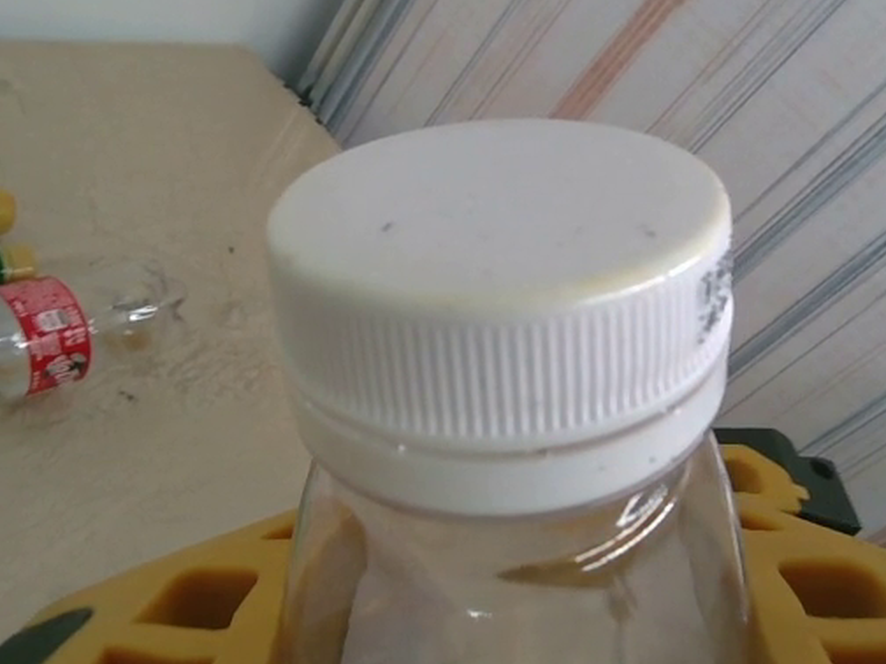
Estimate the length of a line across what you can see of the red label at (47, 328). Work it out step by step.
Physical size: about 5.7 cm
Edge pixels: (32, 279), (64, 381)
Size in the image = sqrt((64 - 32)^2 + (381 - 279)^2) = 107 px
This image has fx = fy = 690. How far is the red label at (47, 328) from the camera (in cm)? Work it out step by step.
Distance = focal length * physical size / size in the image = 690 * 5.7 / 107 = 36.8 cm
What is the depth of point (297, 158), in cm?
68.8
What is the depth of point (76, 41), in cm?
60.2
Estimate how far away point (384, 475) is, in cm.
5.9
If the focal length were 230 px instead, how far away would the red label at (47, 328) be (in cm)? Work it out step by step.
Distance = focal length * physical size / size in the image = 230 * 5.7 / 107 = 12.3 cm
